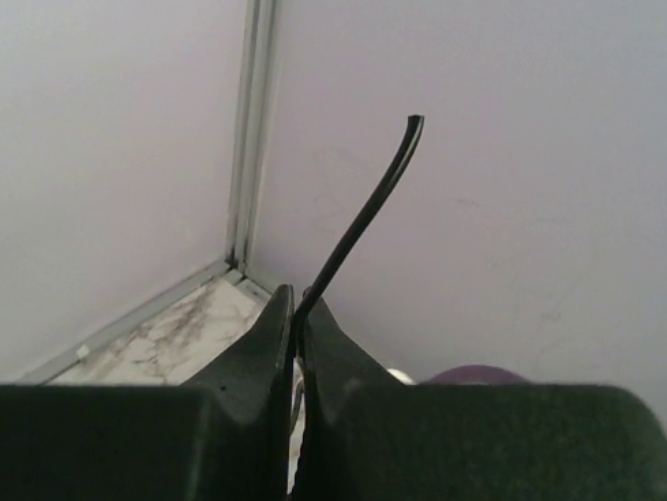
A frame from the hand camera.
[INFO] straight-line distance the surface at column 82, row 381 to the surface at column 120, row 98: 33.8cm
[INFO] the surface at column 598, row 347 camera depth: 60.1cm
[INFO] range the surface at column 598, row 347 to the surface at column 420, row 249: 22.4cm
[INFO] the surface at column 82, row 381 observed depth: 63.3cm
